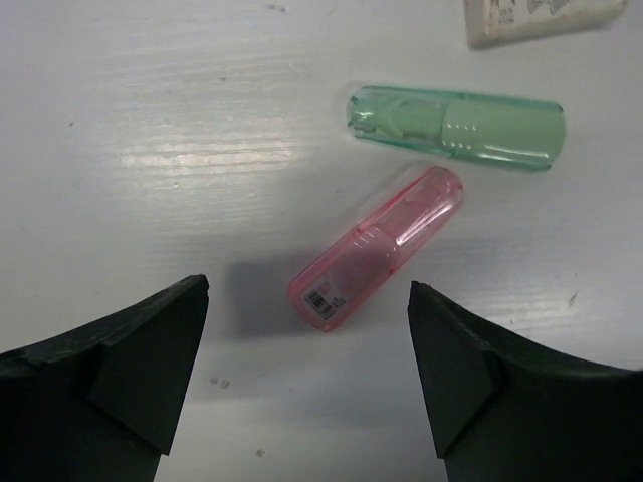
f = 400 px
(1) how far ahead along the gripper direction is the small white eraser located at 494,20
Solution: Approximately 7.1 cm.
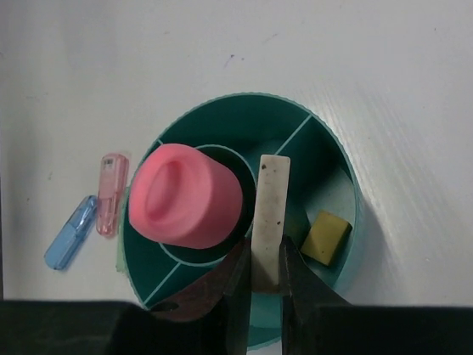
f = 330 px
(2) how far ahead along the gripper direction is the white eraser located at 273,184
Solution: Approximately 0.9 cm.
